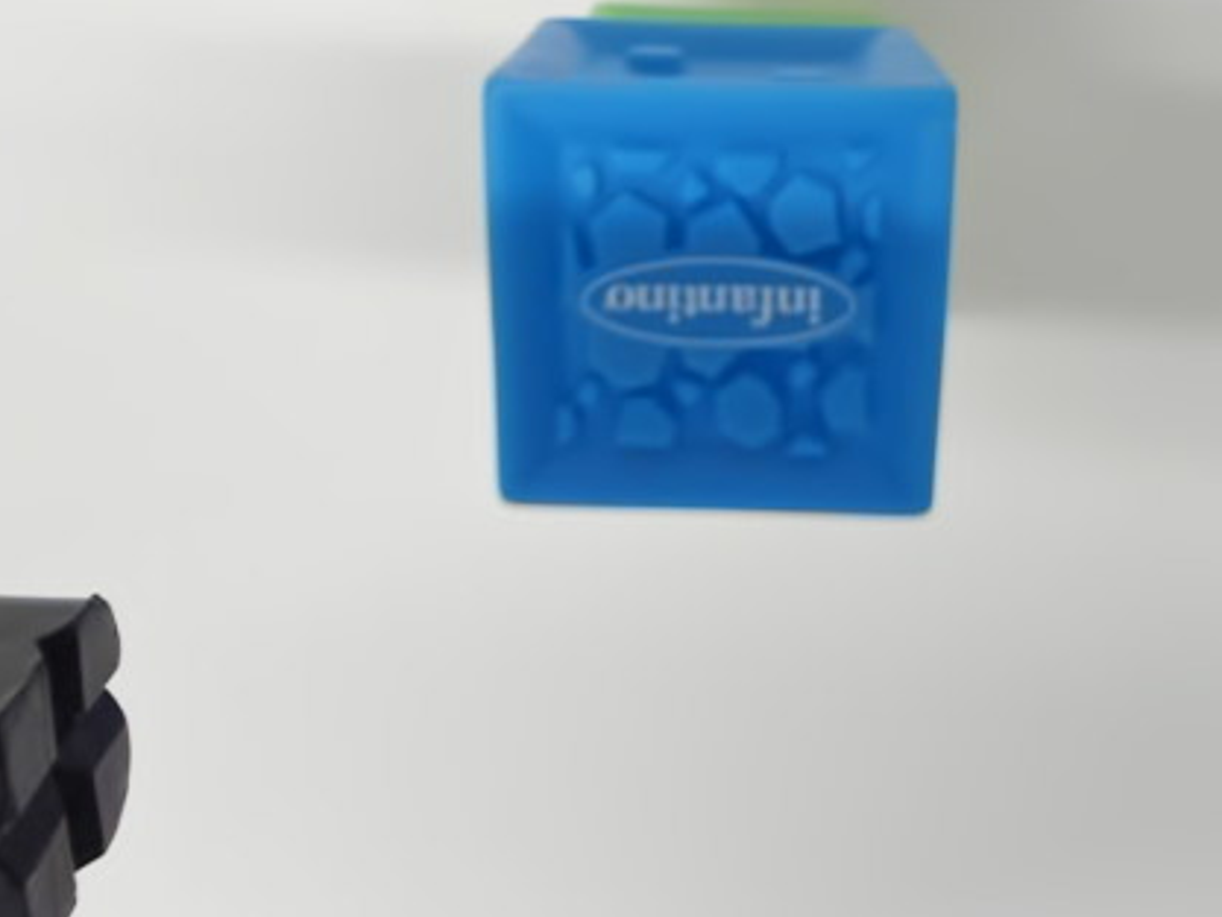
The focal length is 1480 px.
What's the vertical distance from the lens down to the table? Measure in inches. 10.6 inches
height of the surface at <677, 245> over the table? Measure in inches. 4.1 inches
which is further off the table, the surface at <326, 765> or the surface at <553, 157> The surface at <553, 157>
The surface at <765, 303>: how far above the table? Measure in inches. 4.1 inches
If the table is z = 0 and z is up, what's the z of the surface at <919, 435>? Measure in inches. 4.2 inches
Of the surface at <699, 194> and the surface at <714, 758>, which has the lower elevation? The surface at <714, 758>
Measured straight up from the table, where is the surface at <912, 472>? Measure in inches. 4.2 inches
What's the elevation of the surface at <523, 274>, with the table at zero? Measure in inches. 4.2 inches
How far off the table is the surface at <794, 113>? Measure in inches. 4.1 inches
